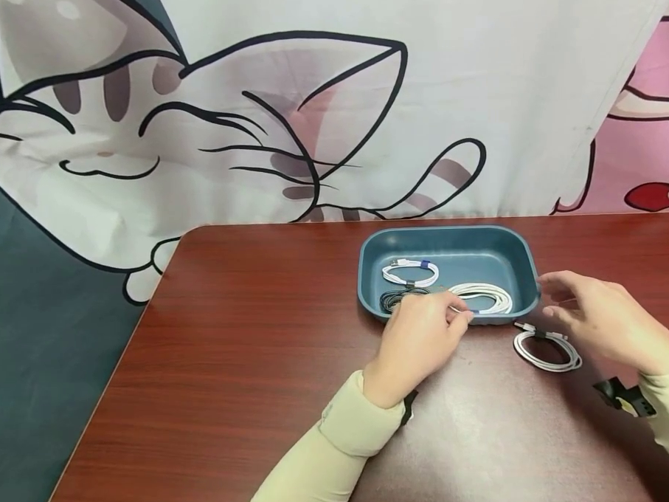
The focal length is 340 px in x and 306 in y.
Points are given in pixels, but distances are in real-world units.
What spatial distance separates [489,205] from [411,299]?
1.065 ft

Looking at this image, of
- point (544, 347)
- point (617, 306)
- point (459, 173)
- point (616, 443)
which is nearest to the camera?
point (617, 306)

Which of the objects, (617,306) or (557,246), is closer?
(617,306)

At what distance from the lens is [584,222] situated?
21.88 inches

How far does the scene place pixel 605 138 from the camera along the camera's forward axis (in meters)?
0.42

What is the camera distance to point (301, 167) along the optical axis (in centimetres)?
52.3

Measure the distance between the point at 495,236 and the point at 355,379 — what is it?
34.5 cm

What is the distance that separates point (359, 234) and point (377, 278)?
5.03 inches

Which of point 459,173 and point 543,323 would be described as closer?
point 543,323

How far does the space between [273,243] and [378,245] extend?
23.0cm

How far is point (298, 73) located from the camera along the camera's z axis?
404mm

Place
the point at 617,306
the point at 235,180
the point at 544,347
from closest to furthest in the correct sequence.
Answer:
the point at 617,306 → the point at 544,347 → the point at 235,180

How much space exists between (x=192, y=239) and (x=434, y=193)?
1.598ft

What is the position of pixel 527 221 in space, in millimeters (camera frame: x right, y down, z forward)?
(346, -58, 581)

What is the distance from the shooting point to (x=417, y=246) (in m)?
0.56

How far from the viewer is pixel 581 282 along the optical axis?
0.33 m

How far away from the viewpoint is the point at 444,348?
0.33 metres

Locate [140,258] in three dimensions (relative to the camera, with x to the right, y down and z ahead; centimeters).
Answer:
(-31.5, 1.3, 60.2)

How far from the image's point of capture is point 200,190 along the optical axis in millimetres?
607

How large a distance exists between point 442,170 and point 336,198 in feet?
0.60

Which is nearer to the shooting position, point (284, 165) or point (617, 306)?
point (617, 306)

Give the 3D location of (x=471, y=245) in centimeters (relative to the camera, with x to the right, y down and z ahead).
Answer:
(22.4, -1.0, 54.3)

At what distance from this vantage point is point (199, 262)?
666 mm
